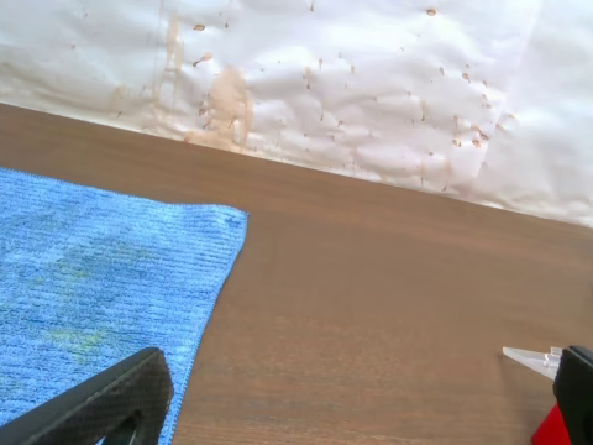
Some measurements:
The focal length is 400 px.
Query: Would the hand remain short of the cloth at (67, 297) following a 9 cm forward move along its axis? Answer yes or no.
Result: yes
Query: Determine the left-right offset of the cloth at (67, 297) from the fingertips.
Result: 21.9 cm left
